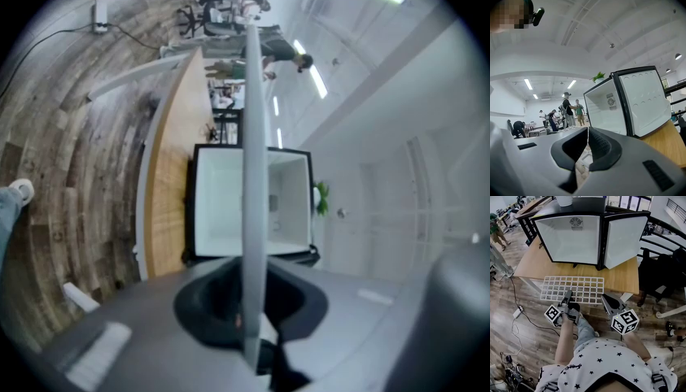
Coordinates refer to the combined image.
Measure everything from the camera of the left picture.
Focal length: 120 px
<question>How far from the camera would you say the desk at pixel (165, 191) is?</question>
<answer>27.8 centimeters</answer>
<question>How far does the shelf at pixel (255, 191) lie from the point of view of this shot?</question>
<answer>7.2 centimeters</answer>
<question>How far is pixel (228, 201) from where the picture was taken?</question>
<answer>60.6 centimeters</answer>
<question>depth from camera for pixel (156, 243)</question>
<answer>23.2 centimeters</answer>
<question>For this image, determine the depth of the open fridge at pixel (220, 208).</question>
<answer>59.9 centimeters</answer>
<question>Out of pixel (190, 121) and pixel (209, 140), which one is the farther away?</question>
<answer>pixel (209, 140)</answer>
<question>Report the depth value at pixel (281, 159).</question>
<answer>48.6 centimeters</answer>
